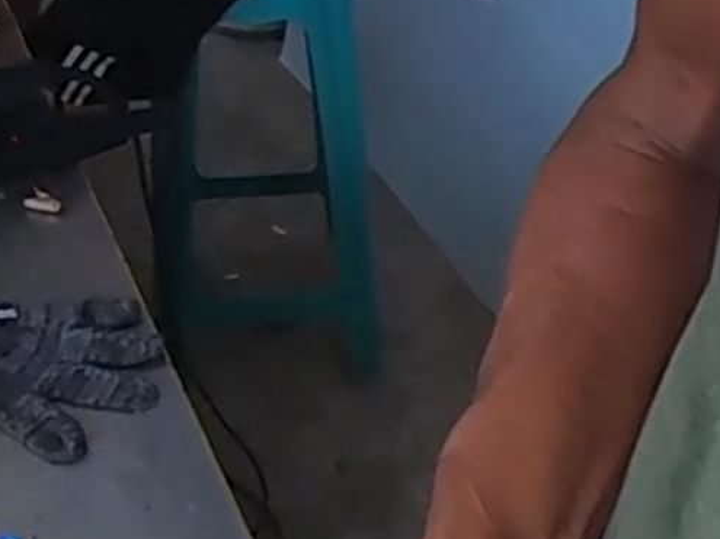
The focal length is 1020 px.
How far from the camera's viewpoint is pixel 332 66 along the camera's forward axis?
61.58 inches

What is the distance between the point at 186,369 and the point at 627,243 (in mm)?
1282

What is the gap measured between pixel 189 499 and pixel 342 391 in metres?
1.10

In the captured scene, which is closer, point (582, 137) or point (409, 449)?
point (582, 137)

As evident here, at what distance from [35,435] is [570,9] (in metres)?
1.55

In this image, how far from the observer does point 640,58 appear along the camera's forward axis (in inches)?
14.50

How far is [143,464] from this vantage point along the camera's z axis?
0.60 m

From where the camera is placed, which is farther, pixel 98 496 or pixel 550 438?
pixel 98 496

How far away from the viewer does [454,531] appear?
281 mm

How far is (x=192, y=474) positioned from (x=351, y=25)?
108.5 centimetres

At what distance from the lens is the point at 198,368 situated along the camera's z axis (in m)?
1.59

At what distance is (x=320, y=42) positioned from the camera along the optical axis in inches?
59.57

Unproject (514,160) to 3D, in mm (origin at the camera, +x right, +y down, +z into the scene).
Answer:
(294, -209, 1970)

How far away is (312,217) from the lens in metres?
1.99

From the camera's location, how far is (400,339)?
1829 mm

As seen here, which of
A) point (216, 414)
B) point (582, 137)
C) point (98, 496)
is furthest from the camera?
point (216, 414)

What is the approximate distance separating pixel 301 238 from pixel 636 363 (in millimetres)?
1707

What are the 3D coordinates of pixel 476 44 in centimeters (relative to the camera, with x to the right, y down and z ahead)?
(20.6, -40.1, 181.9)

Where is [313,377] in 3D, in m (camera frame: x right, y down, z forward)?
(-0.077, 0.177, 1.671)

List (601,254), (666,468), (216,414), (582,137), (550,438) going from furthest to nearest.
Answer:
(216,414), (582,137), (601,254), (550,438), (666,468)

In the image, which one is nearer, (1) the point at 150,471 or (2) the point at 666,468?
(2) the point at 666,468

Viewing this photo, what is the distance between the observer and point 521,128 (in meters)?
1.98

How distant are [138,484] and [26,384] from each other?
11.1 cm
